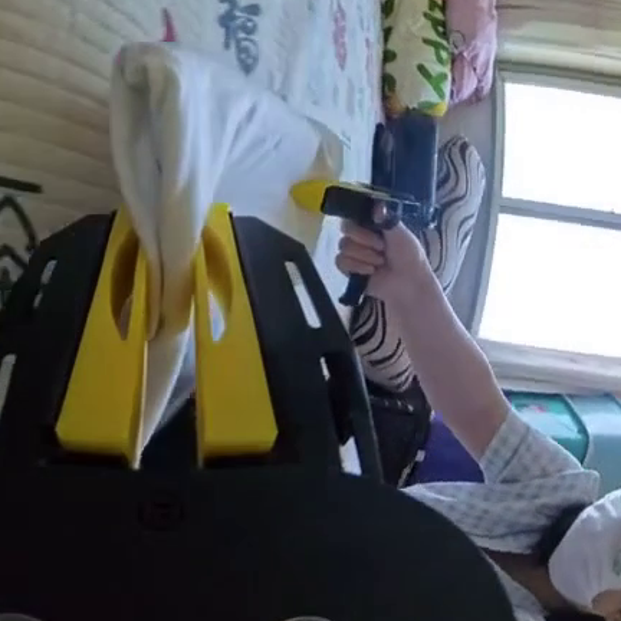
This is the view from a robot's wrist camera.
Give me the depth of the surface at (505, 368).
The depth of the surface at (505, 368) is 180.0 cm.
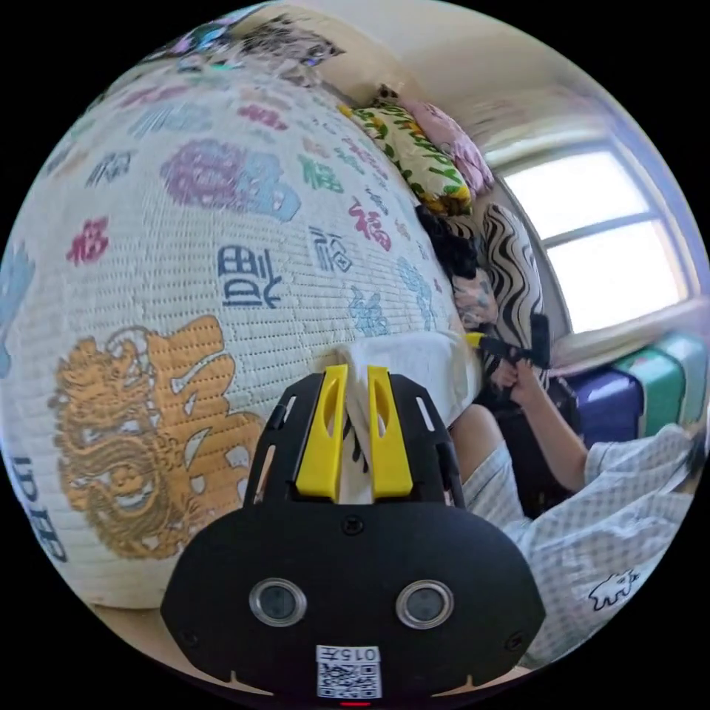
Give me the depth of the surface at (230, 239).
The depth of the surface at (230, 239) is 15.9 cm.
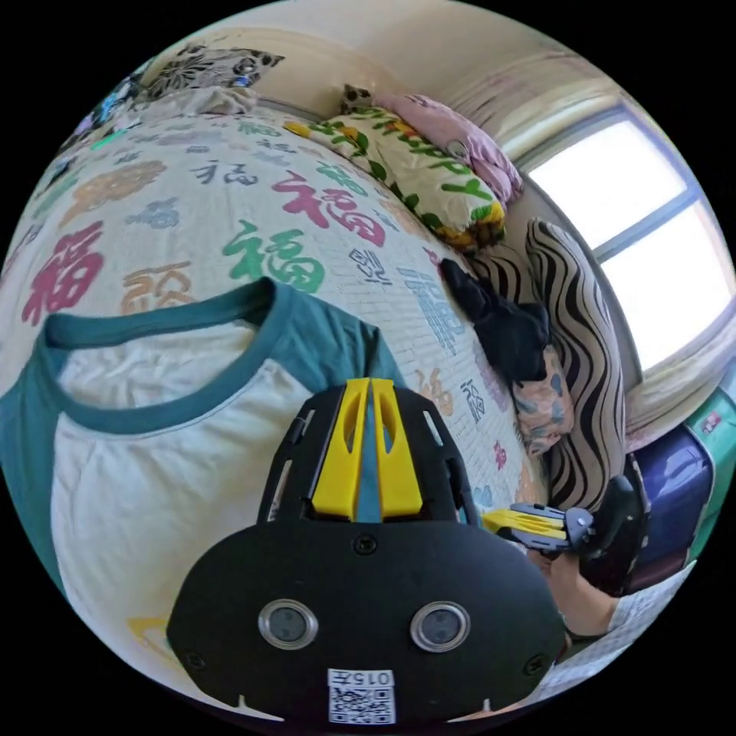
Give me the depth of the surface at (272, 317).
The depth of the surface at (272, 317) is 14.5 cm.
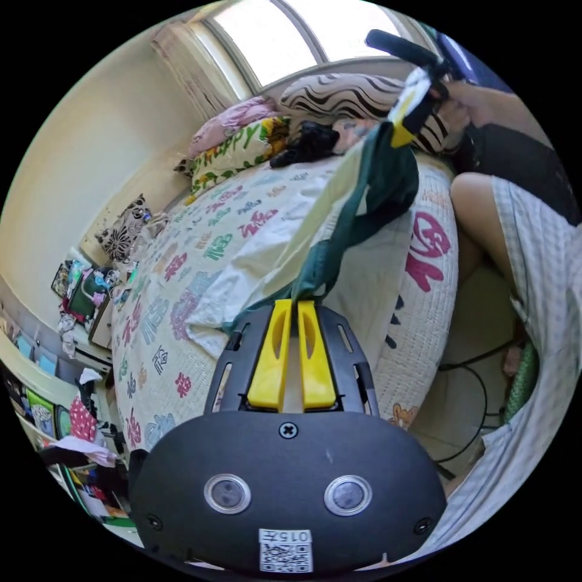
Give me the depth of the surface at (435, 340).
The depth of the surface at (435, 340) is 17.6 cm.
